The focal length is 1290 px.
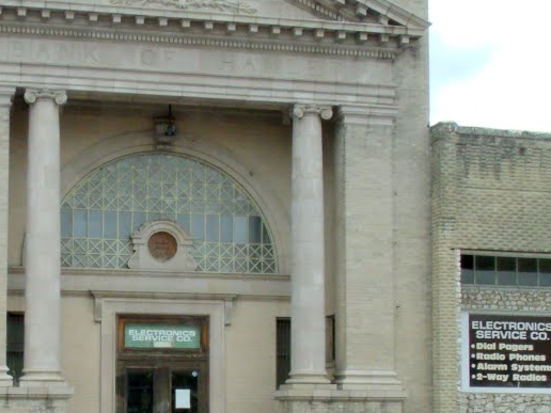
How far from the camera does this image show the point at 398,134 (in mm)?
26392

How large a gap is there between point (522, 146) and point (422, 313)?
4.07 m

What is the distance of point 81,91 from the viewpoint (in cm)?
2436

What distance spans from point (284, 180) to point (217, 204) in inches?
60.1

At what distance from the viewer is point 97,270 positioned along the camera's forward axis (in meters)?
26.0

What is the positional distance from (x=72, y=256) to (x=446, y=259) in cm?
757

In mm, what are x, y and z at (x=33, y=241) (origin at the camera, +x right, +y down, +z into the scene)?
(-4522, 659, 23897)

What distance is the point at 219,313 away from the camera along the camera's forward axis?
26.6m

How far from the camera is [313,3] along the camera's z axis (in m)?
25.7

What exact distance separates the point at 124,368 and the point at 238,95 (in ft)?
19.9

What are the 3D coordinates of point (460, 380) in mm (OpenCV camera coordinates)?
(3804, 3580, 26719)

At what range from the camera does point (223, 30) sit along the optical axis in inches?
984

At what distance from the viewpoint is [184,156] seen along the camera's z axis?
26.9 metres

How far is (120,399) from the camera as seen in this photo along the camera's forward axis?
2604 centimetres

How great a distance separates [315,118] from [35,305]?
661 cm

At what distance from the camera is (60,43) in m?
24.4

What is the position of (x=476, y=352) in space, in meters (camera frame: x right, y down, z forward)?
(4.17, 3.04, 26.99)

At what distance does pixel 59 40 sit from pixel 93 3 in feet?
3.16
